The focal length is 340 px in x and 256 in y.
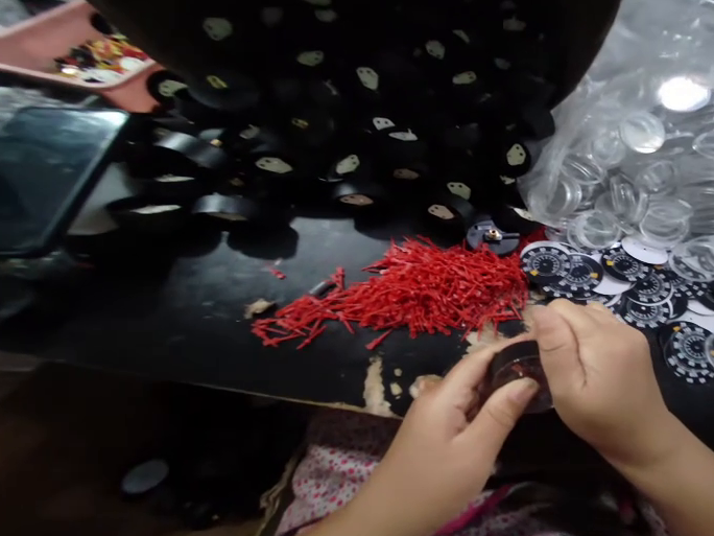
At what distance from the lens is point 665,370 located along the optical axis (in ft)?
0.702

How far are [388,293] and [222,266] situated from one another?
0.152m

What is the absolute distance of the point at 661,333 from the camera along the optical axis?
0.220 meters

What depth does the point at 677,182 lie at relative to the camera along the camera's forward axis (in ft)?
0.736

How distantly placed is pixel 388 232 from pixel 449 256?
0.070 metres

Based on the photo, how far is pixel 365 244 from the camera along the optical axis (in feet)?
1.084

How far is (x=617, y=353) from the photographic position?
0.144 metres

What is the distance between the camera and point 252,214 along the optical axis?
35.0 cm

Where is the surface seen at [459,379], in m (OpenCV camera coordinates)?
(0.056, 0.086, 0.197)

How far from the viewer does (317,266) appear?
33.3 cm

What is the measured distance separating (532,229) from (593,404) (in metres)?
0.195

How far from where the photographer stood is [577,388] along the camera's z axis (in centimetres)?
15.1

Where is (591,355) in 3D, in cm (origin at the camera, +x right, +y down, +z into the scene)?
(11.4, 6.4, 15.1)

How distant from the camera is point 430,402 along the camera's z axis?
198 millimetres

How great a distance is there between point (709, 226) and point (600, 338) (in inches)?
9.05

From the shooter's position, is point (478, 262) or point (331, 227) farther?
point (331, 227)

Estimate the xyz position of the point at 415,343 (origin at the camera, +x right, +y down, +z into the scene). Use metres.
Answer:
(0.045, 0.081, 0.281)

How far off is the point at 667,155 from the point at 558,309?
23.8cm

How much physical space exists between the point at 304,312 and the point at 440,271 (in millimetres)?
114
